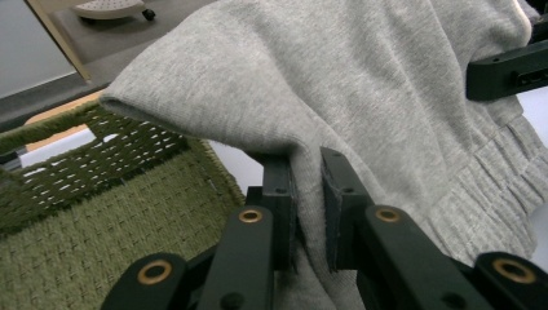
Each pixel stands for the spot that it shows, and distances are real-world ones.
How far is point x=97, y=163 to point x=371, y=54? About 312 millimetres
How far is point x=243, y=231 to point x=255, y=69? About 53 millimetres
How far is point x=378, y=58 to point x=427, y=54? About 40 millimetres
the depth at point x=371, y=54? About 129 millimetres
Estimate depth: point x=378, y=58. About 131 millimetres
